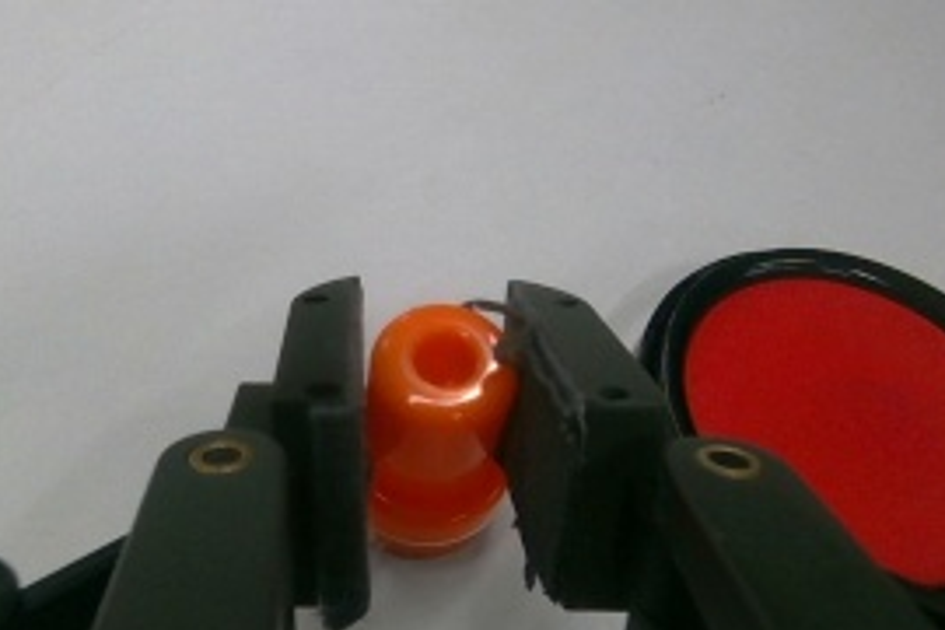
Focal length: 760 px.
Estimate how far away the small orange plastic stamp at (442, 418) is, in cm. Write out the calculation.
Physical span ≈ 3.4 cm
Edges: (442, 306), (442, 551)
Span in pixels = 551 - 306 = 245 px
Distance from the camera = focal length × physical span / span in pixels = 760 × 3.4 / 245 = 10.5 cm
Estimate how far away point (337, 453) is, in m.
0.082
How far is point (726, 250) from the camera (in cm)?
14.9
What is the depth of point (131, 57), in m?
0.164
